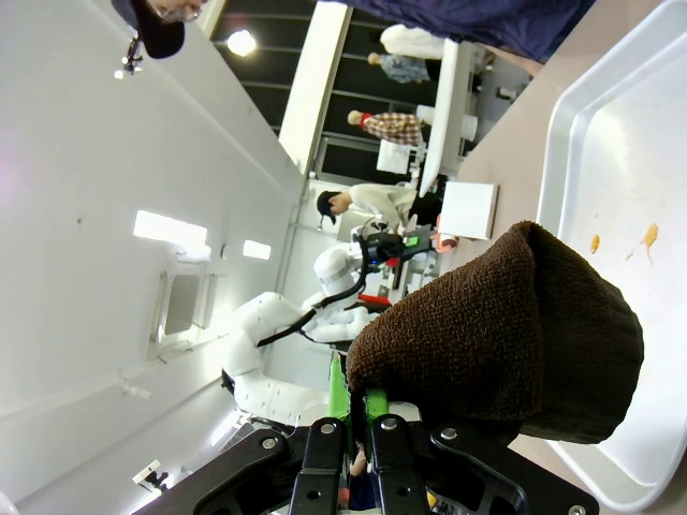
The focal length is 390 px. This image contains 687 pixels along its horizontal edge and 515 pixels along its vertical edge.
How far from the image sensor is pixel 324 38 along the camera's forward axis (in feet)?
16.643

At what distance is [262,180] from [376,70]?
2514 millimetres

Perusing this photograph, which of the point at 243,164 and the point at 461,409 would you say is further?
the point at 243,164

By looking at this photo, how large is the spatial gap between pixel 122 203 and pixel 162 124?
61.3 cm

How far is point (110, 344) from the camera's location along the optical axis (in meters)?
2.213

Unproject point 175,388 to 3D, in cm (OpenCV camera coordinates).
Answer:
(-150.4, 110.5, 318.5)

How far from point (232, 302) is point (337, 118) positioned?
10.129ft

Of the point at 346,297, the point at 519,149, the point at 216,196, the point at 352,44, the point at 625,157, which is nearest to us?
the point at 625,157

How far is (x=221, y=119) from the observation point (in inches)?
122.72

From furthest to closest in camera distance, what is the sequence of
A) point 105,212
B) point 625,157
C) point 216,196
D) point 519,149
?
point 216,196 > point 105,212 > point 519,149 > point 625,157

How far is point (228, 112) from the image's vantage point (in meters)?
3.216

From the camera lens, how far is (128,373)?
2452 mm

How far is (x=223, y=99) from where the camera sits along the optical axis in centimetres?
306.8

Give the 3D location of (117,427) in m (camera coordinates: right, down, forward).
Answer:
(-1.615, 1.159, 2.320)

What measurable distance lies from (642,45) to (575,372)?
0.990 feet

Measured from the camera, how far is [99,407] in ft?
6.893

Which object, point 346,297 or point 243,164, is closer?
point 346,297

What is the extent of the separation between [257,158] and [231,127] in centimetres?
80.6

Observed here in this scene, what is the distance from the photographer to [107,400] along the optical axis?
2200mm

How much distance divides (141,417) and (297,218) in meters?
3.769

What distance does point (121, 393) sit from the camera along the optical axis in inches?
92.58

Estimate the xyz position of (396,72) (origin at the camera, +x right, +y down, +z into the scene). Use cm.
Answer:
(69.2, -252.3, 469.2)

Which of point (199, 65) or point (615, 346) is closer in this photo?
point (615, 346)
